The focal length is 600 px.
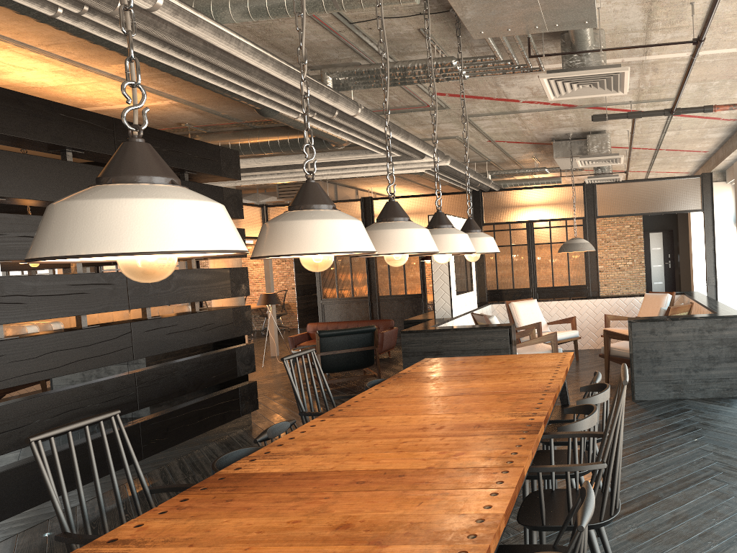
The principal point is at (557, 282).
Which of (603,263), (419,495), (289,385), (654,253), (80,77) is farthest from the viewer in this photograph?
(654,253)

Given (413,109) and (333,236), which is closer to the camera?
(333,236)

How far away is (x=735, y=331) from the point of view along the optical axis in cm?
596

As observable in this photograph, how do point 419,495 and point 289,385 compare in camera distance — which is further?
point 289,385

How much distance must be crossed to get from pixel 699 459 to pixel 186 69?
414cm

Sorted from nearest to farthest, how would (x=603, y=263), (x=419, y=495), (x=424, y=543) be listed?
(x=424, y=543), (x=419, y=495), (x=603, y=263)

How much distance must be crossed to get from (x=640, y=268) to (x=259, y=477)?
43.3ft

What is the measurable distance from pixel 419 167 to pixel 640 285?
8.51 m

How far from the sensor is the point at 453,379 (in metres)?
3.70

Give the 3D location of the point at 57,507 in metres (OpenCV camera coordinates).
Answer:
(-1.62, 0.73, 1.94)

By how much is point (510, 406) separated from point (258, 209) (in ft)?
30.9

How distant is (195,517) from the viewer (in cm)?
181

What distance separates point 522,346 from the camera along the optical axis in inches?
268

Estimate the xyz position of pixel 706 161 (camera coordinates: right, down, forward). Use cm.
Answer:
(274, -224, 1110)

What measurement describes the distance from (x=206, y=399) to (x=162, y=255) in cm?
493

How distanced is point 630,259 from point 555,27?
456 inches

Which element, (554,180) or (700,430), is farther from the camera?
(554,180)

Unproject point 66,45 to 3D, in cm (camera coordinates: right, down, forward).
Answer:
(-327, -158, 397)

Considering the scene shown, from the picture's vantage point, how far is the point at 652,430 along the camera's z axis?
16.5ft

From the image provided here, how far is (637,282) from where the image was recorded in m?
14.9

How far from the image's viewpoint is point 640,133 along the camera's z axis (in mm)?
8094

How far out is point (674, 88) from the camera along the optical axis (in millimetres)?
5942

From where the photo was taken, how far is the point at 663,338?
6028mm
